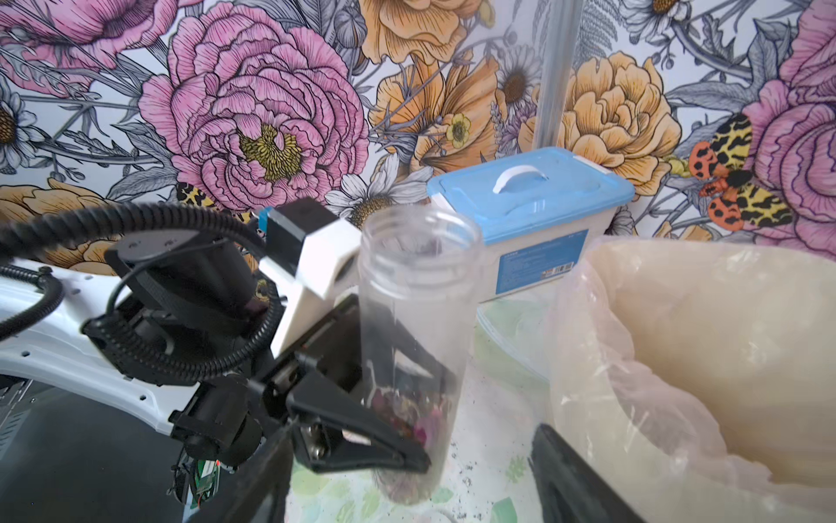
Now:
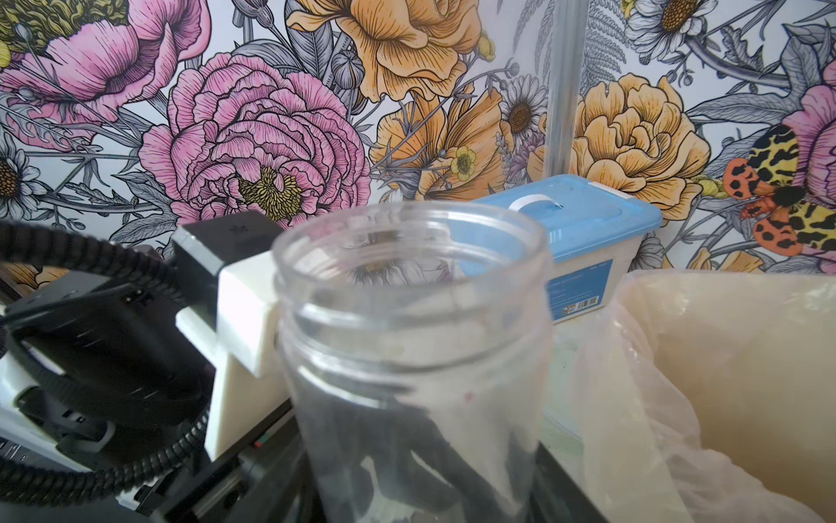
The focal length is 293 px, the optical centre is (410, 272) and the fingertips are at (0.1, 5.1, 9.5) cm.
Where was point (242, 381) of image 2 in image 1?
[306, 303]
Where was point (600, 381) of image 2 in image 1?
[567, 320]
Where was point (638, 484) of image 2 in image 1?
[586, 385]
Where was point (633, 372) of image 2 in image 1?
[591, 312]
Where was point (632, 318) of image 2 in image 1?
[596, 273]
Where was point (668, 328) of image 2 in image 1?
[624, 283]
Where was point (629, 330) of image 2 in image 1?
[592, 281]
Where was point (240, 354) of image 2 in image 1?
[312, 286]
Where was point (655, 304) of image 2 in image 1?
[616, 264]
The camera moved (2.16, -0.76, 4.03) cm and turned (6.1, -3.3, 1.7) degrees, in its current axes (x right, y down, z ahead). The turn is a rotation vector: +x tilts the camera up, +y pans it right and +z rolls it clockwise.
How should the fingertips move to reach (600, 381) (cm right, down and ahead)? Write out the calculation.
In image 1: (567, 320)
Lens distortion: small, but non-square pixels can throw off triangulation
Estimated depth ≈ 19.6 cm
Right of the camera ≈ 12.7 cm
Down from the camera ≈ 6.7 cm
From the fingertips = (right, down, depth) - fingertips = (12.7, 6.7, 19.6) - (0.1, 5.1, 9.5) = (12.6, 1.6, 10.1) cm
Would the fingertips close on that exact spot? no
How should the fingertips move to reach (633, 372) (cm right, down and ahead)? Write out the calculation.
In image 1: (591, 312)
Lens distortion: small, but non-square pixels can throw off triangulation
Estimated depth ≈ 16.9 cm
Right of the camera ≈ 12.9 cm
Down from the camera ≈ 5.3 cm
From the fingertips = (right, down, depth) - fingertips = (12.9, 5.3, 16.9) - (0.1, 5.1, 9.5) = (12.8, 0.2, 7.4) cm
Would the fingertips close on that exact spot? no
